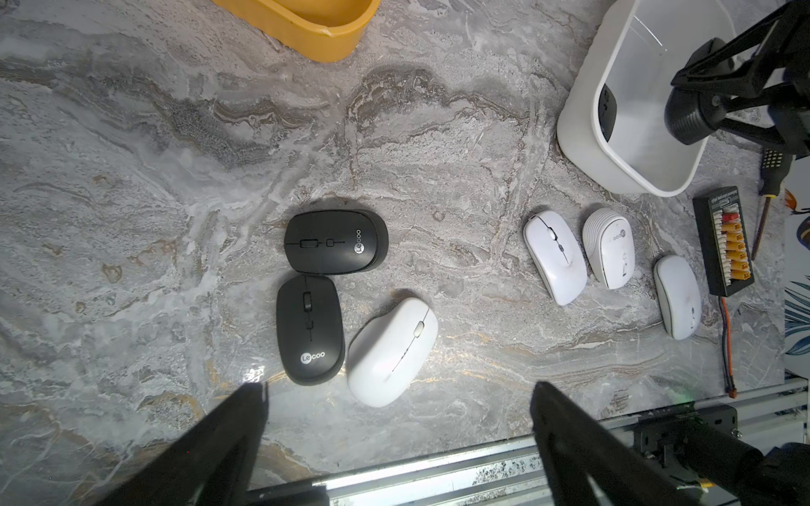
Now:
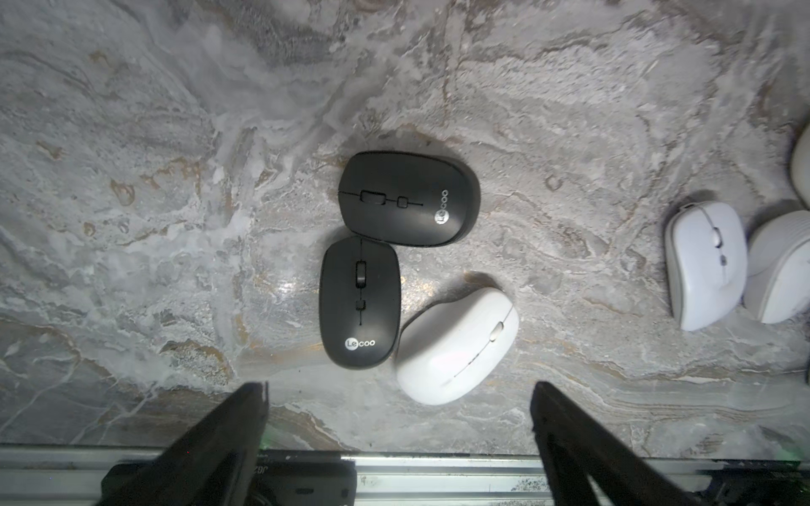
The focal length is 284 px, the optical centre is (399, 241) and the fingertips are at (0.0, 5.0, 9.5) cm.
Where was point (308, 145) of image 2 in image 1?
[259, 216]
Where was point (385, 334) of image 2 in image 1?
[332, 346]
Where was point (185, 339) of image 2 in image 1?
[161, 391]
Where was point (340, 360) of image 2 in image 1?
[299, 376]
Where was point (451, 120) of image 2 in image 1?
[359, 186]
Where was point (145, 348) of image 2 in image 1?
[124, 408]
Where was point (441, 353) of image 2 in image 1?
[380, 357]
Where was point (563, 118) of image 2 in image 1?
[434, 174]
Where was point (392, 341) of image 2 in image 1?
[339, 352]
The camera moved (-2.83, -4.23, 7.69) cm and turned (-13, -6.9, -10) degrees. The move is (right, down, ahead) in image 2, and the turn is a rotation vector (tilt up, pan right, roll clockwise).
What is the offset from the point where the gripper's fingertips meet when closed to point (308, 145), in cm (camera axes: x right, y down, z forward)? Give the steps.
In image 1: (259, 216)
Lens distortion: small, but non-square pixels can throw off triangulation
Estimated depth: about 19.2 cm
Right of the camera: about -6.2 cm
Down from the camera: about -6.1 cm
Offset = (right, down, depth) - fingertips = (-6.2, -6.1, 19.2) - (0.0, 5.0, 9.5) = (-6.2, -11.1, 9.7) cm
Between the fingers? no
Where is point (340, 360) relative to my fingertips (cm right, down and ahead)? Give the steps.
In image 1: (299, 376)
Lens distortion: small
Corrected for the turn = (299, 376) rotated by (13, 6.9, 10) degrees = (327, 286)
Shift in y = 286 - 360 = -74 px
Pixels from centre = 286 - 241 = 45 px
Depth = (focal length * move down - pixels from centre * move ahead) / shift = (284 * (-4.23) - 45 * 7.69) / (-74) = (-1201.32 - 346.05) / (-74) = -1547.37 / (-74) = 20.9 cm
Right of the camera: about -4.4 cm
Down from the camera: about 8.2 cm
Offset = (right, down, depth) - fingertips = (-4.4, 8.2, 20.9) - (0.0, 5.0, 9.5) = (-4.4, 3.2, 11.4) cm
Between the fingers? no
